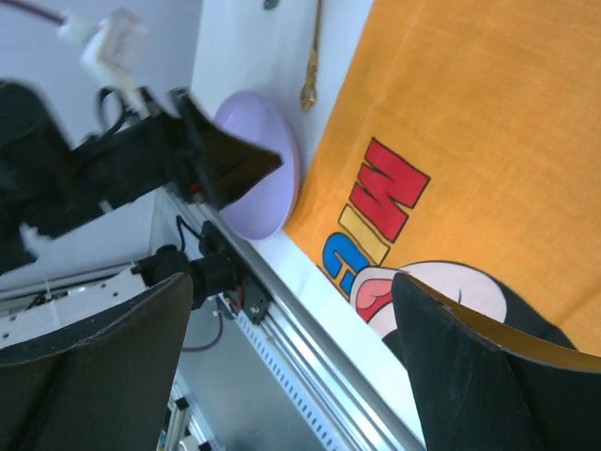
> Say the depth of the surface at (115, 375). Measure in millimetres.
Roughly 87 mm
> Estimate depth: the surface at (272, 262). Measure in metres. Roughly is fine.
Roughly 0.53 m
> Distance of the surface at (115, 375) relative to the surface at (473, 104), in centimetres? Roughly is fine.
Roughly 30 cm
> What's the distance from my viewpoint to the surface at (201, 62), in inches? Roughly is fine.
Roughly 23 in
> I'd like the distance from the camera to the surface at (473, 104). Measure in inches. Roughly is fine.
Roughly 11 in
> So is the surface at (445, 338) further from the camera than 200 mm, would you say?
No
